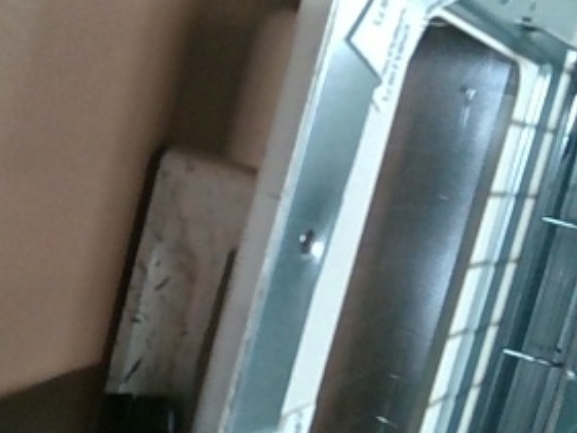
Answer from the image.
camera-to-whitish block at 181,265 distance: 0.161 m
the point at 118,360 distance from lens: 0.166 m
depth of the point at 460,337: 0.269 m
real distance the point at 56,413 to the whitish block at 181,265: 0.043 m
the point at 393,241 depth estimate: 0.227 m
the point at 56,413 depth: 0.168 m
